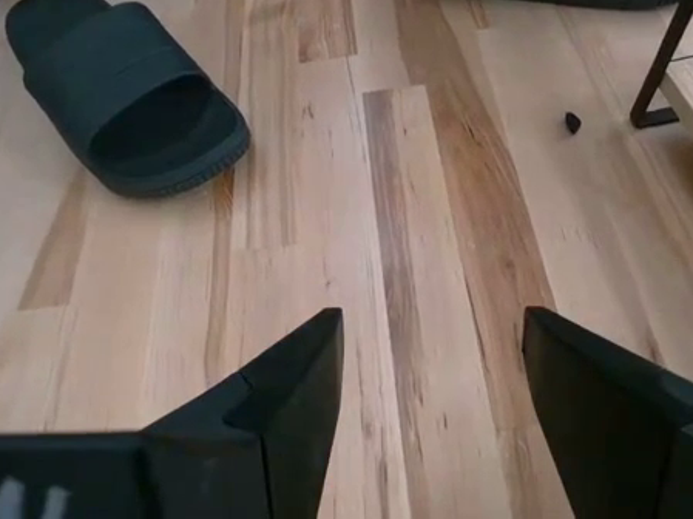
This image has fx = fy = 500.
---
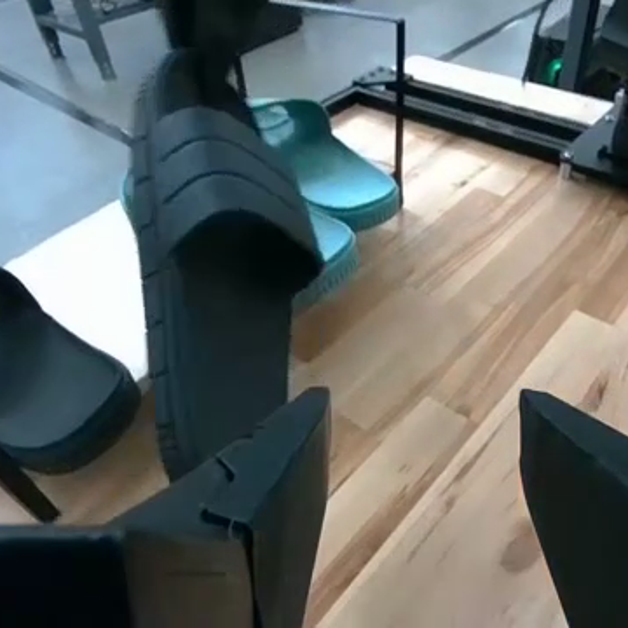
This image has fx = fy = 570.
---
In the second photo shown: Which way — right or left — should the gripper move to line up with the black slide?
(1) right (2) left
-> 2
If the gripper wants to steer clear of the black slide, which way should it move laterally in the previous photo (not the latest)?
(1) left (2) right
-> 2
